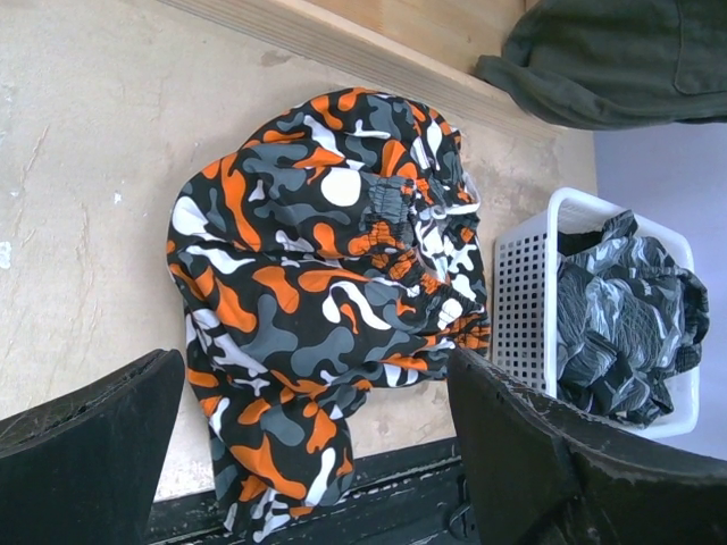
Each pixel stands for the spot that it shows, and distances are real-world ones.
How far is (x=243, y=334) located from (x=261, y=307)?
0.89 inches

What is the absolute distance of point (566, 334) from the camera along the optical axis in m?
0.49

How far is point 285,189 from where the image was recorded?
0.35 metres

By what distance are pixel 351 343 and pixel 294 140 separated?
7.19 inches

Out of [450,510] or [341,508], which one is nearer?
[341,508]

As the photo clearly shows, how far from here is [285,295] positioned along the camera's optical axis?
1.095 feet

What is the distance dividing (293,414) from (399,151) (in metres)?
0.24

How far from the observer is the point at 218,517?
1.233 ft

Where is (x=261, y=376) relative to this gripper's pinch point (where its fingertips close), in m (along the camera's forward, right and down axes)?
(0.207, -0.060, 0.050)

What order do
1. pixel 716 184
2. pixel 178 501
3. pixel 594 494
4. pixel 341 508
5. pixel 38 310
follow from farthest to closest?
pixel 716 184 → pixel 341 508 → pixel 178 501 → pixel 38 310 → pixel 594 494

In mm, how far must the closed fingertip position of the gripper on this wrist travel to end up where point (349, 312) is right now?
177

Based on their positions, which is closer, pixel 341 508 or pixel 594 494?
pixel 594 494

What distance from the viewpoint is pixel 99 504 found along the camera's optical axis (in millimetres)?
92

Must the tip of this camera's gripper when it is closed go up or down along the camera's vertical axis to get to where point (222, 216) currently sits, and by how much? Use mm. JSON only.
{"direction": "up", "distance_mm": 69}

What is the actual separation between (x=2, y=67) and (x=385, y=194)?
0.900 feet

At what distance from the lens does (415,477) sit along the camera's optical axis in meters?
0.50

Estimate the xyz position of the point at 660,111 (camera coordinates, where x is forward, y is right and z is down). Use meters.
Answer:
(0.444, 0.263, -0.143)

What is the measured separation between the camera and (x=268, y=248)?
1.264 feet

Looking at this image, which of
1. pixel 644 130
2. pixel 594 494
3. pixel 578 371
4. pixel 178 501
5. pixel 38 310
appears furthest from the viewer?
pixel 644 130

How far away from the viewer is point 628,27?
0.51 metres

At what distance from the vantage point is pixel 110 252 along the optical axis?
0.34 meters

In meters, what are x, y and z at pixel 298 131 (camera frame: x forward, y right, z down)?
(0.406, -0.055, -0.118)

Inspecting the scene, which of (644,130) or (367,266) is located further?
(644,130)

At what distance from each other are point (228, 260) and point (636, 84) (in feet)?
1.40

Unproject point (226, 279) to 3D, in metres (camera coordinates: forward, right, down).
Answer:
(0.348, -0.099, 0.005)

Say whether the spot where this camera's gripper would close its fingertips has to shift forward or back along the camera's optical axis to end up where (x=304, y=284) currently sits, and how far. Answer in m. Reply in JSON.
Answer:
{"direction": "forward", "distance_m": 0.191}

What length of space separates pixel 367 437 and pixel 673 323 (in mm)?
366
